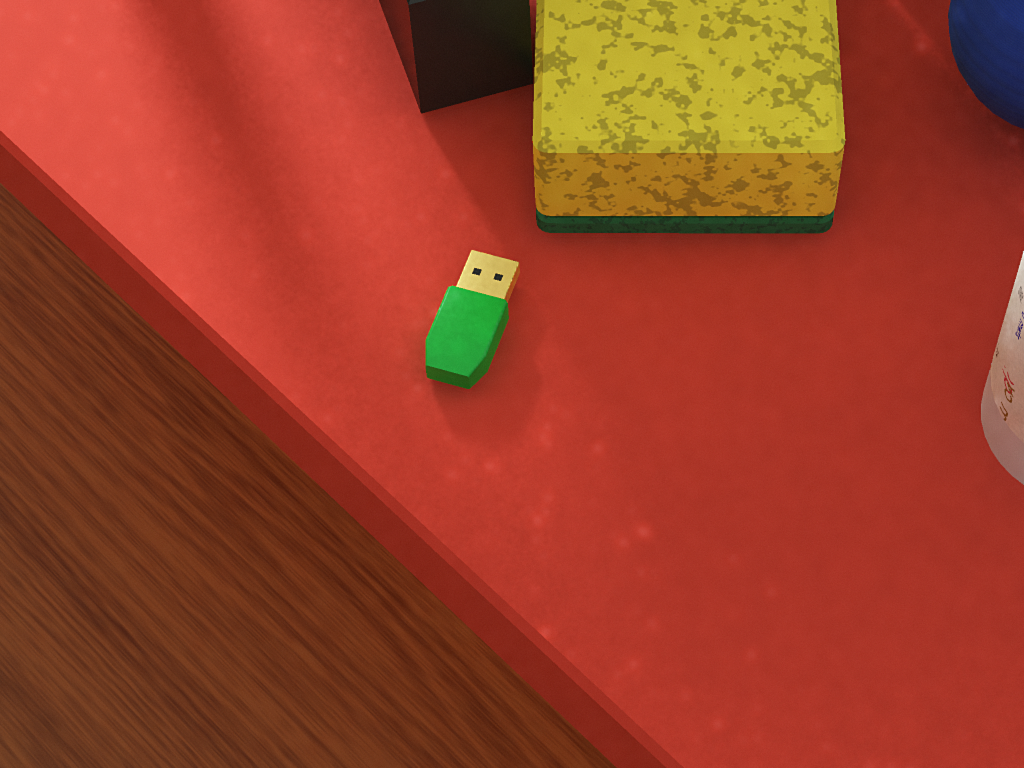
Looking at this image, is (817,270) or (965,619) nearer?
(965,619)

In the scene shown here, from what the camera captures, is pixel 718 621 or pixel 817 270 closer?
pixel 718 621

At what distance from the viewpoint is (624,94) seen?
0.491 m

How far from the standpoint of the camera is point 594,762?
1.110 metres

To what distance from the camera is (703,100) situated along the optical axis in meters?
0.489

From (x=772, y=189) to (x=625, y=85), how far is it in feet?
0.137

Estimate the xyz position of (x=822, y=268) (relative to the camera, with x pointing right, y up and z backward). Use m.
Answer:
(0.073, 0.027, -0.505)

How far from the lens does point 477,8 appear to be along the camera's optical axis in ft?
1.661

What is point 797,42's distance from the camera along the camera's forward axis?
497 millimetres

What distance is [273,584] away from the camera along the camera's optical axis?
117.1 cm

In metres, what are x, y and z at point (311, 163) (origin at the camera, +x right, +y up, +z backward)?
(-0.049, 0.054, -0.527)

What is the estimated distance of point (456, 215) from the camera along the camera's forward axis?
20.36 inches

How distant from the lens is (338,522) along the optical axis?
118.9 cm

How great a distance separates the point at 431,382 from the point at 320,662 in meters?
0.675

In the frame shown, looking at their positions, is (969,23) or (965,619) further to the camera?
(969,23)

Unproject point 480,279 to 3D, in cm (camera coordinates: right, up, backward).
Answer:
(-0.7, 2.4, -49.9)

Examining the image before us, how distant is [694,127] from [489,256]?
0.057 m

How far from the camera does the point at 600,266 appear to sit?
50.8 cm

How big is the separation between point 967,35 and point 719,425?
0.357 ft

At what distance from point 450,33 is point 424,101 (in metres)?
0.024

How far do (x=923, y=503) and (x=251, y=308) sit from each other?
16.2 cm
